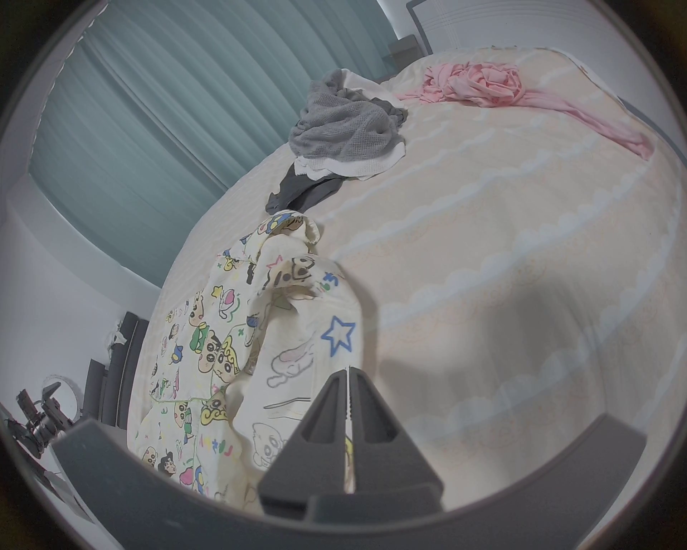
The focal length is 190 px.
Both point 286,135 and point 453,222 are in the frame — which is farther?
point 286,135

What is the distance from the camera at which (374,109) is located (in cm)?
19.9

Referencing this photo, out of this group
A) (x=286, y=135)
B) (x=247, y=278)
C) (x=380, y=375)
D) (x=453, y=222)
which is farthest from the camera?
(x=286, y=135)

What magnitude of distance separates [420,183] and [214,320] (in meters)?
0.32

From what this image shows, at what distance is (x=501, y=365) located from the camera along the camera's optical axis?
0.249 feet

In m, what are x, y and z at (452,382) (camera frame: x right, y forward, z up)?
(0.062, 0.086, -0.061)

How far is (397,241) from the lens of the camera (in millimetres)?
155

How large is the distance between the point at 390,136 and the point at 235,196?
76.0 centimetres

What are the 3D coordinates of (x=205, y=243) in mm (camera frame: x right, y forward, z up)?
(-498, 570, 115)

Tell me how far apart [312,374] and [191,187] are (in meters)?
1.71

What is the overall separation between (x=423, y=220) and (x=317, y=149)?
0.22 m

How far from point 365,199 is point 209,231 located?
2.332ft

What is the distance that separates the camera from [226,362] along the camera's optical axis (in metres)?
0.15

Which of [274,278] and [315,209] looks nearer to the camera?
[274,278]

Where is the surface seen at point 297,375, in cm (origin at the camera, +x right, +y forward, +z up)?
(-3.2, 12.1, -7.2)

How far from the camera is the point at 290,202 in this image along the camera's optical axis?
0.26 metres

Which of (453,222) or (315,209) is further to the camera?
(315,209)

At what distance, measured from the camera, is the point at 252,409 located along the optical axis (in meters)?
0.12

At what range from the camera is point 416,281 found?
12.9cm

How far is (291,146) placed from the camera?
32.7 centimetres

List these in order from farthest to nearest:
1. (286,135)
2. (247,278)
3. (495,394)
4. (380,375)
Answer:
(286,135) > (247,278) > (380,375) > (495,394)

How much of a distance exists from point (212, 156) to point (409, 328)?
1.61 metres

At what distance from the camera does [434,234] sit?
140 mm
